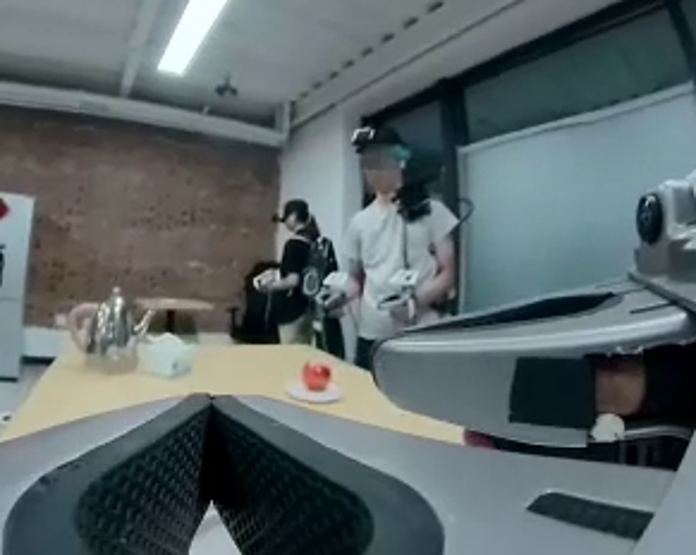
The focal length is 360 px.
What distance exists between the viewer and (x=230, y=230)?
3.708 metres

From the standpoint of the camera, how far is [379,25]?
2.391m

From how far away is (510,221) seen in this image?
254.1 cm

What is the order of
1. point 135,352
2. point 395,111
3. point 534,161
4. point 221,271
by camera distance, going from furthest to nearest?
point 221,271 → point 395,111 → point 534,161 → point 135,352

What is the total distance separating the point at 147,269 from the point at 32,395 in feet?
9.397

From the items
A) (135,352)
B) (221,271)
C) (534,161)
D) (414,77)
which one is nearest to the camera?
(135,352)

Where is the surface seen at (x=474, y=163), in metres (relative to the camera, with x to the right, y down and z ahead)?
(0.956, -0.792, 2.699)

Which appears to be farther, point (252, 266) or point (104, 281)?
point (252, 266)

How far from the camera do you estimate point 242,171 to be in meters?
3.769

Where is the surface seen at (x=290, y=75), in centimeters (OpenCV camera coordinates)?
(-42.7, -185.0, 302.5)

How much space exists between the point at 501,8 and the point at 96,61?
3170mm

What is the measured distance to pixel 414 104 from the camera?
3.016 m

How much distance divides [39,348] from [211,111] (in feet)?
10.090

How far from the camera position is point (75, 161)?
256.7 centimetres

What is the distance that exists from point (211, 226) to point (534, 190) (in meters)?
2.867

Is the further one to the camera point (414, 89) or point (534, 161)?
point (414, 89)

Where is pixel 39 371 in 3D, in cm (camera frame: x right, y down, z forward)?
(-247.1, 93.2, 229.8)

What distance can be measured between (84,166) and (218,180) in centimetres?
142.4

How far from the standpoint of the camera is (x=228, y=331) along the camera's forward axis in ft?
12.206

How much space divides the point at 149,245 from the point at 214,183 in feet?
3.212

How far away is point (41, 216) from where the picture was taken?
2.406 m

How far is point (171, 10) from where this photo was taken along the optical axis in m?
1.887

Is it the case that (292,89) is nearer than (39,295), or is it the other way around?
(39,295)
